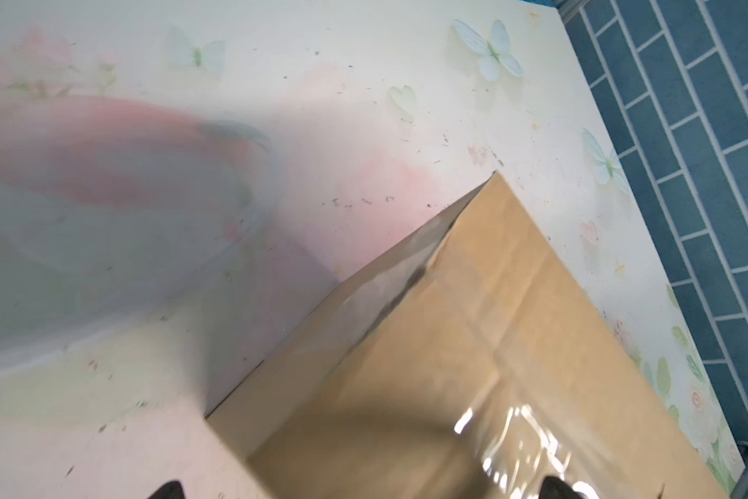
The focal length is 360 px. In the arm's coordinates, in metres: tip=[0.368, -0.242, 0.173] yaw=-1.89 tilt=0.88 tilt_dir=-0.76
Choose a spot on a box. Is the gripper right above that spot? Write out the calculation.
Box: pixel (431, 409)
Where the gripper would land: (236, 444)
Offset right in the picture ≈ 0.018 m
Offset up in the picture ≈ 0.020 m
Picture right, in the arm's axes = (cos(yaw), sin(yaw)) = (cos(-1.89), sin(-1.89)) = (-0.314, -0.949)
Picture up, in the arm's axes = (-sin(yaw), cos(yaw)) = (0.949, -0.314)
Move = offset right × picture right + offset up × picture up = 0.018 × (-0.314, -0.949) + 0.020 × (0.949, -0.314) = (0.013, -0.023) m
Target = tip + move = (0.368, -0.242) + (0.013, -0.023) = (0.381, -0.265) m
Distance to move = √(0.013² + (-0.023)²) = 0.026 m
Lined up (within 0.02 m)? 0.026 ≥ 0.02, so no
